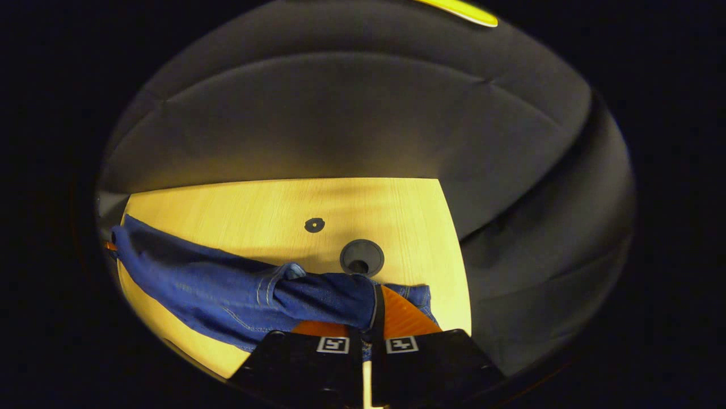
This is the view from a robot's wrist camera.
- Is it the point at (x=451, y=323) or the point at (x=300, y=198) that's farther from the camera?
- the point at (x=300, y=198)
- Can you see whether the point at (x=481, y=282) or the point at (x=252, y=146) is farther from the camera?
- the point at (x=481, y=282)
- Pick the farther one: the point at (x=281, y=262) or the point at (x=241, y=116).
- the point at (x=281, y=262)
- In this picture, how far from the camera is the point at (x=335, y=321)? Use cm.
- 7.9 centimetres
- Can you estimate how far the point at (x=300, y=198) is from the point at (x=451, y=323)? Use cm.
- 27.6 centimetres
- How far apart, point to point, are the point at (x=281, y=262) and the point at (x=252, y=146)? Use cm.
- 17.6 centimetres
